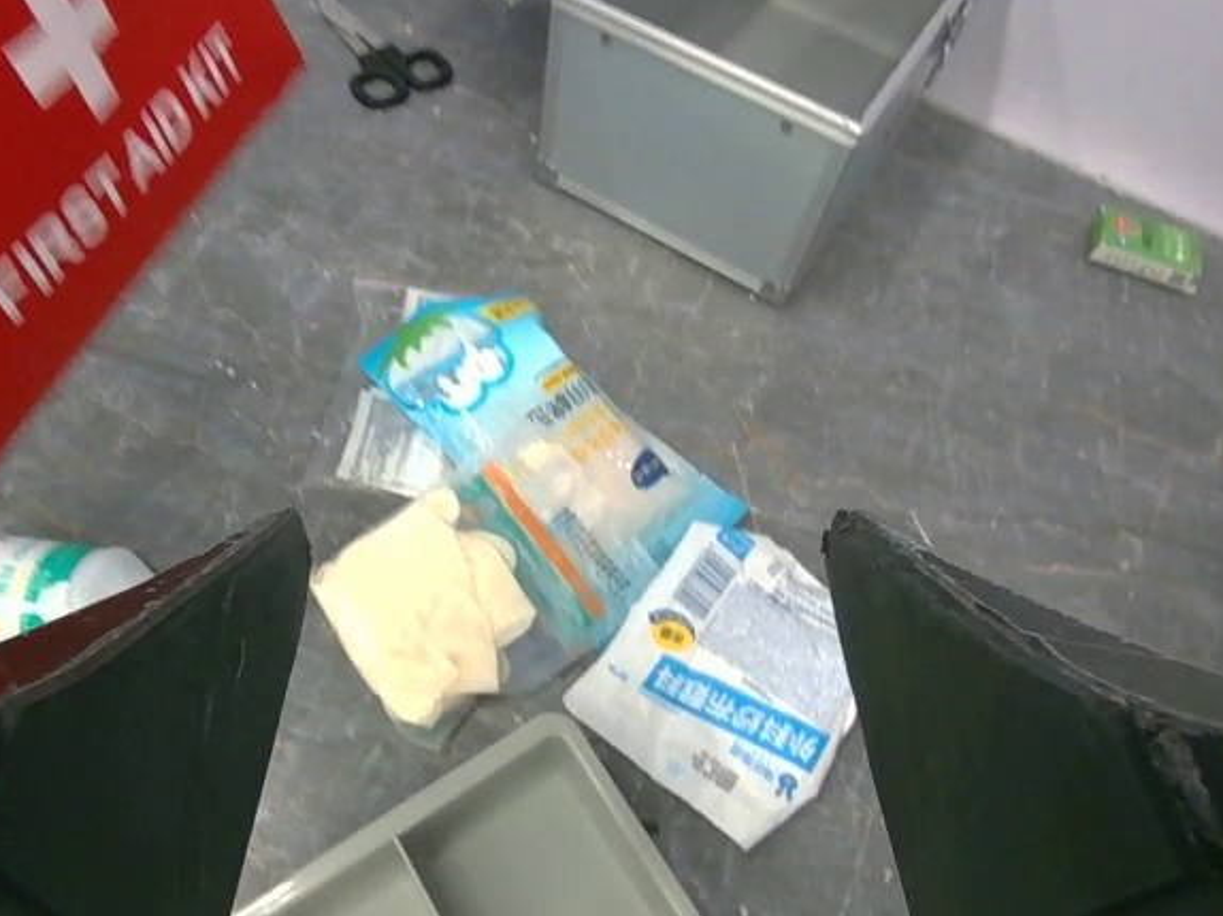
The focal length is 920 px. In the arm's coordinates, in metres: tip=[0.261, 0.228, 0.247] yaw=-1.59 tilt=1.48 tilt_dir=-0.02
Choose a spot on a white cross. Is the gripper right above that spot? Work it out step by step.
White cross: pixel (56, 50)
Spot straight below the gripper: (510, 813)
Gap right in the picture: about -0.119 m
Gap up in the picture: about 0.121 m
Picture right, in the arm's axes = (cos(yaw), sin(yaw)) = (cos(-1.59), sin(-1.59)) = (-0.019, -1.000)
Picture up, in the arm's axes = (-sin(yaw), cos(yaw)) = (1.000, -0.019)
Move = gap right * picture right + gap up * picture up = -0.119 * (-0.019, -1.000) + 0.121 * (1.000, -0.019) = (0.123, 0.117) m
Target = tip + move = (0.261, 0.228) + (0.123, 0.117) = (0.384, 0.345) m
Length of the move = sqrt(0.123^2 + 0.117^2) = 0.170 m
Lined up (within 0.02 m)? 0.170 >= 0.02, so no
